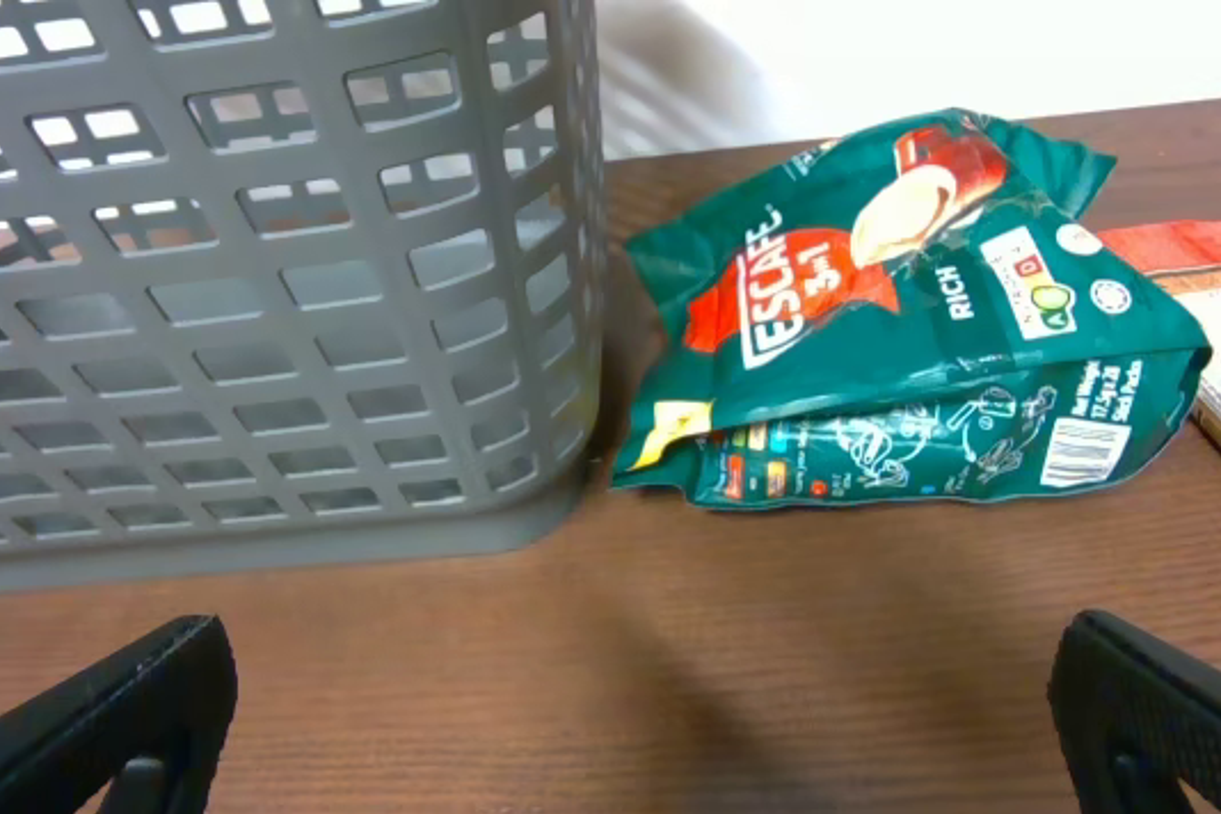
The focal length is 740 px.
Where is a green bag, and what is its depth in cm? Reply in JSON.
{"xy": [924, 353], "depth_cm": 25.3}
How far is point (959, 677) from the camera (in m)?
0.243
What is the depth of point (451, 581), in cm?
29.7
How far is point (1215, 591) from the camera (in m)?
0.257
